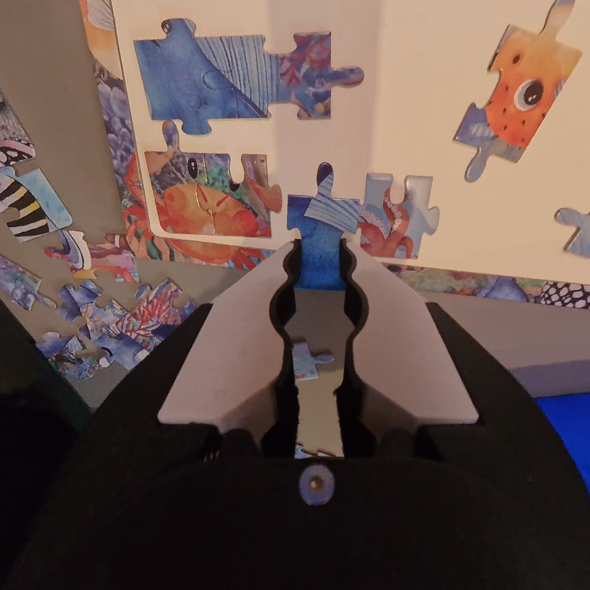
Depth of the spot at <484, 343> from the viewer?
19.5 centimeters
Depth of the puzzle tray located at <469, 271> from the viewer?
17.2 centimeters
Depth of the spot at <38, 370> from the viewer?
26.6 centimeters
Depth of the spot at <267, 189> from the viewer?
16.9 centimeters
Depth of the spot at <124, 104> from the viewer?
16.0 centimeters
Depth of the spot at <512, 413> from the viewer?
6.3 centimeters
